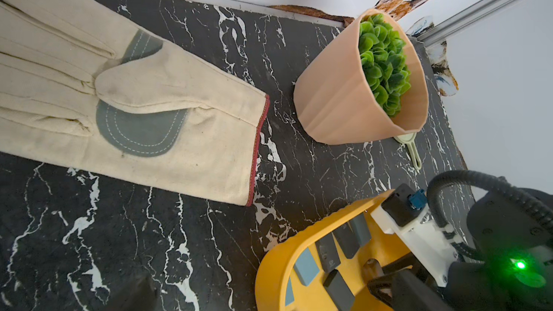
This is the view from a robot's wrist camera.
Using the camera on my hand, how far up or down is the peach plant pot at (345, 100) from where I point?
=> Up: 1.0 centimetres.
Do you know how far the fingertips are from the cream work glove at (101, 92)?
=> 20.1 centimetres.
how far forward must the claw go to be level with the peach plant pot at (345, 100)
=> 18.4 centimetres.
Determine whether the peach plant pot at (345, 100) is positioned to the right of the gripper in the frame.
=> Yep.
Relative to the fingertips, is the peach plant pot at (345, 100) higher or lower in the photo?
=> Higher.
